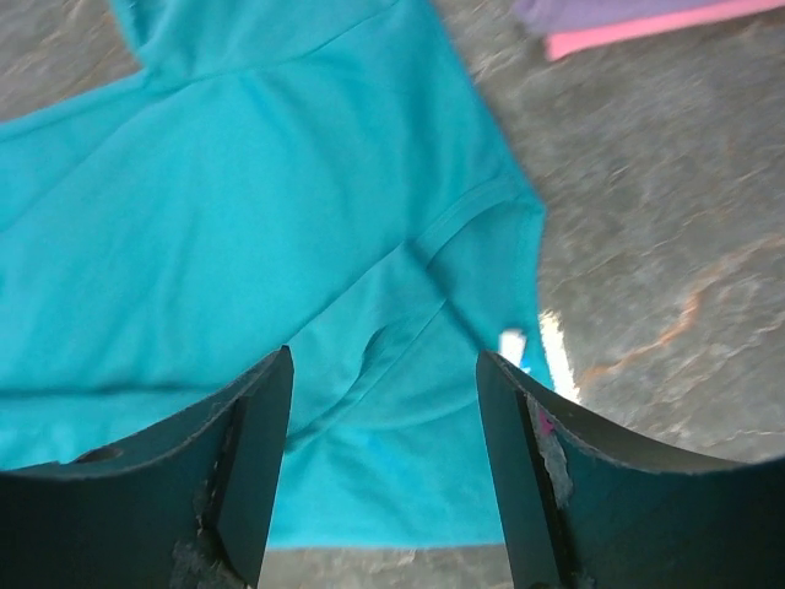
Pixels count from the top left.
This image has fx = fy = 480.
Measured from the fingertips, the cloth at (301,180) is 17.7 centimeters away.
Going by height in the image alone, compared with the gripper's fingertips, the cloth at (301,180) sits higher.
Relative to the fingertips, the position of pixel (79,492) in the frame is lower.
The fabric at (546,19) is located 19.8 centimeters from the end effector's fingertips.
